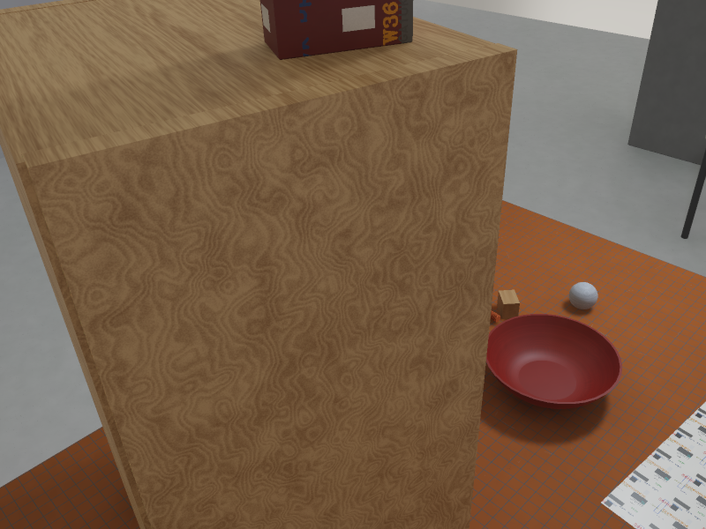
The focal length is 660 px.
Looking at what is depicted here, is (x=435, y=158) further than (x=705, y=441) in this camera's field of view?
No

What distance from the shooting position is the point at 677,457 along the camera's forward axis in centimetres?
79.2

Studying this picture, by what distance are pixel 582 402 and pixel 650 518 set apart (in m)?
0.145

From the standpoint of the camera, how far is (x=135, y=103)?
1.043 ft

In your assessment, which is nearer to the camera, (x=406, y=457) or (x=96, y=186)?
(x=96, y=186)

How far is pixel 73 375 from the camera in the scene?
7.204 ft

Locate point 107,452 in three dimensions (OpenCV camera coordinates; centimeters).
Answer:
(-31.0, 23.8, 83.1)

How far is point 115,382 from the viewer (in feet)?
1.080

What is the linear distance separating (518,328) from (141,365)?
707mm

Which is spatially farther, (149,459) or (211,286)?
(149,459)

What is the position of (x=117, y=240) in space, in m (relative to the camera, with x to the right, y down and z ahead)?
(-0.105, -0.011, 0.294)

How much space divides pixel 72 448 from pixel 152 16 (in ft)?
1.954

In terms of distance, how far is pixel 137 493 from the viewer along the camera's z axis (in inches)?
15.09

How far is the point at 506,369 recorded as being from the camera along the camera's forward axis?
914 mm

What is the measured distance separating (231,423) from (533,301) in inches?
30.00

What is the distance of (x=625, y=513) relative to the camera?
0.732 metres

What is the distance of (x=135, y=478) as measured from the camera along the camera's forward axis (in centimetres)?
36.6
